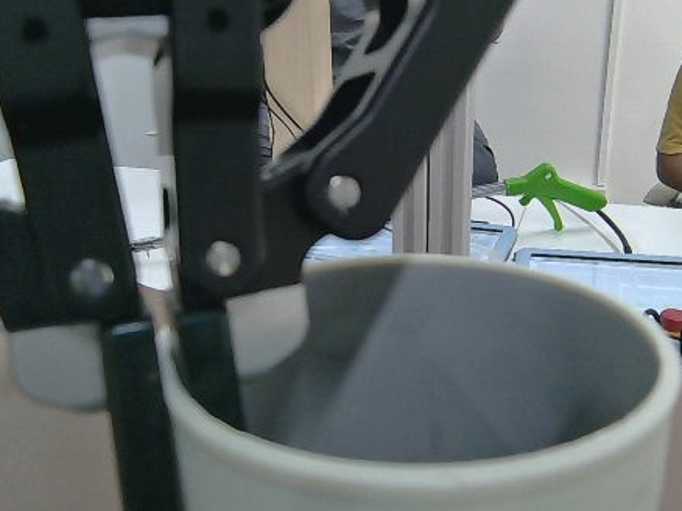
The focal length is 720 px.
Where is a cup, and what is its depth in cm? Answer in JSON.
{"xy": [458, 441], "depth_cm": 15.2}
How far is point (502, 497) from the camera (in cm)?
7.5
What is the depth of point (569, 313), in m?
0.130
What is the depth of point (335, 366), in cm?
14.9
